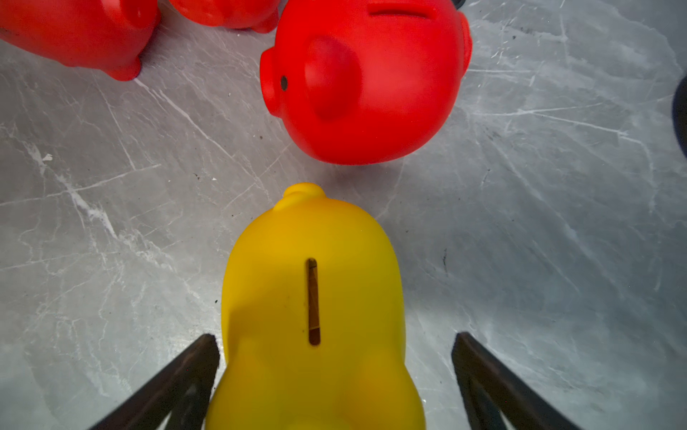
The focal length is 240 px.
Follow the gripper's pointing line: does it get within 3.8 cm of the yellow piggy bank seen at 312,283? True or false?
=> true
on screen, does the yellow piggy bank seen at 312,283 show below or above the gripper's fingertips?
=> above
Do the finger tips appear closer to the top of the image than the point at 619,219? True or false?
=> false
